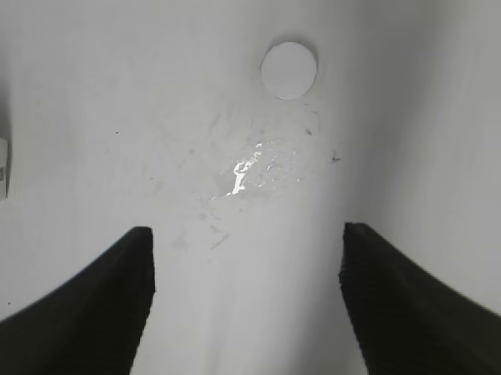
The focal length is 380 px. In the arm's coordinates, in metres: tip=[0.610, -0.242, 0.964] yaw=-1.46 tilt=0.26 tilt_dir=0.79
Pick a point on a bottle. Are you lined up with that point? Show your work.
Bottle: pixel (4, 167)
Going straight down, the gripper lands at: (282, 154)
Gap right in the picture ≈ -0.229 m
Gap up in the picture ≈ -0.015 m
Picture right, in the arm's axes = (cos(yaw), sin(yaw)) = (cos(-1.46), sin(-1.46)) = (0.111, -0.994)
Picture up, in the arm's axes = (-sin(yaw), cos(yaw)) = (0.994, 0.111)
Move = gap right · picture right + gap up · picture up = -0.229 · (0.111, -0.994) + (-0.015) · (0.994, 0.111) = (-0.040, 0.226) m
Goal = tip + move = (0.610, -0.242) + (-0.040, 0.226) = (0.570, -0.016) m
Distance to move = √((-0.040)² + 0.226²) = 0.230 m
Lined up (within 0.02 m)? 0.230 ≥ 0.02, so no
